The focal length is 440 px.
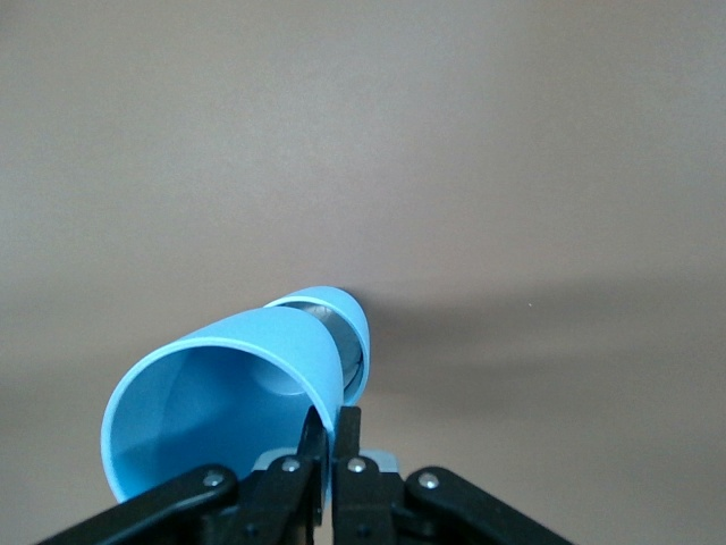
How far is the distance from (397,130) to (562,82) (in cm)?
12.5

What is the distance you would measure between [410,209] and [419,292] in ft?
0.215

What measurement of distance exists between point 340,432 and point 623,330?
292mm

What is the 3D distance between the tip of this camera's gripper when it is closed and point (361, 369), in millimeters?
135

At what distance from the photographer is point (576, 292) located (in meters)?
0.340

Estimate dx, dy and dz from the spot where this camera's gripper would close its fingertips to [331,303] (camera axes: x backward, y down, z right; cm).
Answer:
(-13.1, -4.0, -1.2)

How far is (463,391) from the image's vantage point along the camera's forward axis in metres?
0.358

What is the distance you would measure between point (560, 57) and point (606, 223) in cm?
12.7

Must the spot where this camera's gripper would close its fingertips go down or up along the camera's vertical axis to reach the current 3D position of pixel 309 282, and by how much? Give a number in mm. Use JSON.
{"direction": "up", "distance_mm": 53}

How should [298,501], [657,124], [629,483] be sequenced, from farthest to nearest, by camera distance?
[629,483], [657,124], [298,501]

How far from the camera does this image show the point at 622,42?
313 mm

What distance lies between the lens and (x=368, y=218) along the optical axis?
0.345 meters

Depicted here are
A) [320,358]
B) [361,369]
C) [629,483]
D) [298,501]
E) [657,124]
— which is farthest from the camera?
[629,483]

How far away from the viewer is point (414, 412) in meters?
0.364

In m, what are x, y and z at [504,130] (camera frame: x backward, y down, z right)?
(-0.328, -0.108, 0.104)

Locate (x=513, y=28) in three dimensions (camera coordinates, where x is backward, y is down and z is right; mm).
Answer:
(-318, -179, 108)

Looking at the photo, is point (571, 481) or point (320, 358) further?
point (571, 481)

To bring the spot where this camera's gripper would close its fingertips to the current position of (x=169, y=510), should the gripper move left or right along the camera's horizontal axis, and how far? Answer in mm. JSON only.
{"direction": "left", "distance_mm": 33}

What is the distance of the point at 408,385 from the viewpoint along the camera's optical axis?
36.1cm

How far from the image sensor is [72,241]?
0.367 metres

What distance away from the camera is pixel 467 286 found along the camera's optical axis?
346mm

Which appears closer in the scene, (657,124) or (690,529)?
(657,124)

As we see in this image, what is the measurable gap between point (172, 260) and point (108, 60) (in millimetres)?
165

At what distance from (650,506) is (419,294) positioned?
0.855 ft

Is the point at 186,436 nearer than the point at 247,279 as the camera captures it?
Yes

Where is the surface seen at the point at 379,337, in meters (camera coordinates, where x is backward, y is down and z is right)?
(-0.358, 0.052, 0.011)

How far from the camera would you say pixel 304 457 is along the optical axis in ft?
0.400
